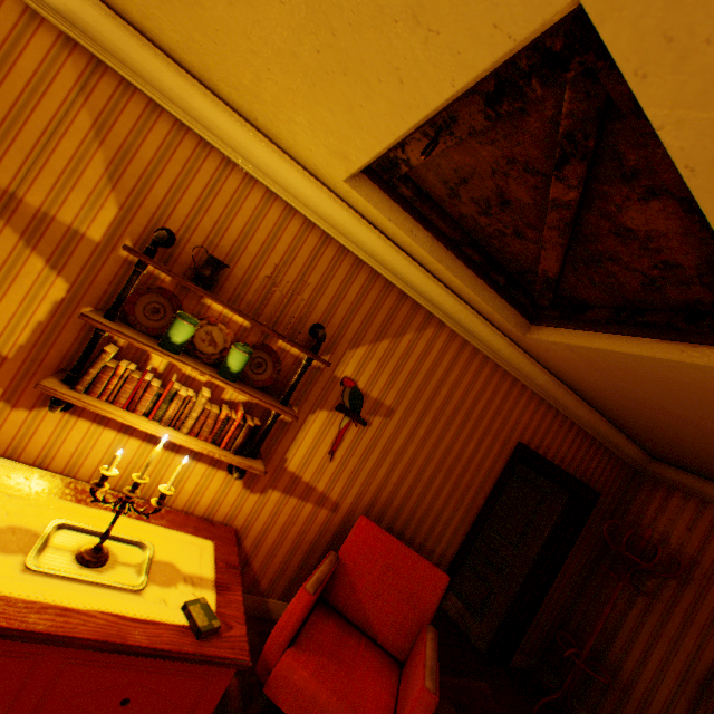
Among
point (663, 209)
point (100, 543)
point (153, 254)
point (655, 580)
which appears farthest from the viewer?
point (655, 580)

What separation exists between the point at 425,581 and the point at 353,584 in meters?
0.56

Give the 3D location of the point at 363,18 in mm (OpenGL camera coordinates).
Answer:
(20, 1123, -1185)

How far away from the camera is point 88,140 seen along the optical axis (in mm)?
2061

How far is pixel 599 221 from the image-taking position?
1.76 metres

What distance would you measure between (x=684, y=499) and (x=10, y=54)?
7.11 m

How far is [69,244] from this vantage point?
2.11m

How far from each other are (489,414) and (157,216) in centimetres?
328

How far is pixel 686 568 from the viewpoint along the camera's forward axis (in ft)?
13.2

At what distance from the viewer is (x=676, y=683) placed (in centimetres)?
369

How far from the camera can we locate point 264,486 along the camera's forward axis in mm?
2844

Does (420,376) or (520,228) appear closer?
(520,228)

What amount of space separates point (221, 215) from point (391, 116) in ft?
4.45

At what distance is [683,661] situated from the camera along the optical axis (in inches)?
146

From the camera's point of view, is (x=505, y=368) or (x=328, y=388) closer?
(x=328, y=388)

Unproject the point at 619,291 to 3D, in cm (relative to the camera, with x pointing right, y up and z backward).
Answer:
(162, 40, -220)

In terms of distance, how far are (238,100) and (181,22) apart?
0.42 metres

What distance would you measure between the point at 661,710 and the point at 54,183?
6.91 meters

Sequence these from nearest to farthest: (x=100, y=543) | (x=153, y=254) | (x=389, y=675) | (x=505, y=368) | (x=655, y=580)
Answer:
1. (x=100, y=543)
2. (x=153, y=254)
3. (x=389, y=675)
4. (x=505, y=368)
5. (x=655, y=580)

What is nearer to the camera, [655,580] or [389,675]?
[389,675]

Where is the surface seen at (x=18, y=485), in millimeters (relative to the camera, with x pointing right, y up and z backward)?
(-1912, -728, -2016)

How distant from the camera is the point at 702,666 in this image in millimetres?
3607

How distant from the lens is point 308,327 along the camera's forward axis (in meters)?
2.75
